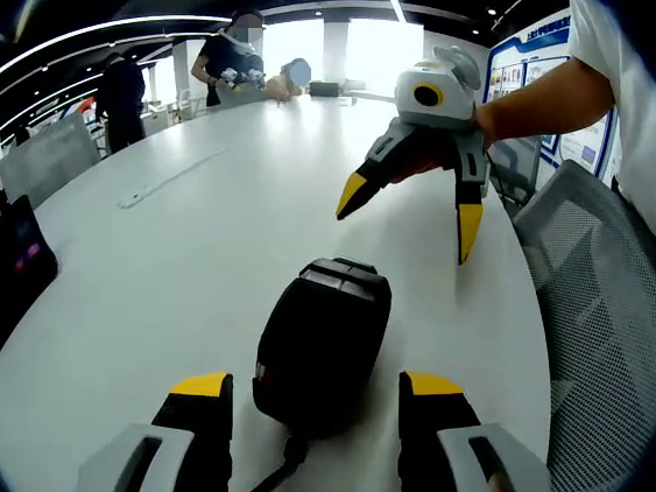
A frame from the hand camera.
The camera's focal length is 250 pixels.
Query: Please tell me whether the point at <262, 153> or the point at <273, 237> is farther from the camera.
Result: the point at <262, 153>
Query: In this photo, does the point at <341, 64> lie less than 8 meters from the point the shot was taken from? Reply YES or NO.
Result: YES
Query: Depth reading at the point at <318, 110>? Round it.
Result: 1.05 meters
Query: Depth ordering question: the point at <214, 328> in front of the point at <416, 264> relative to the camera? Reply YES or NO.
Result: YES
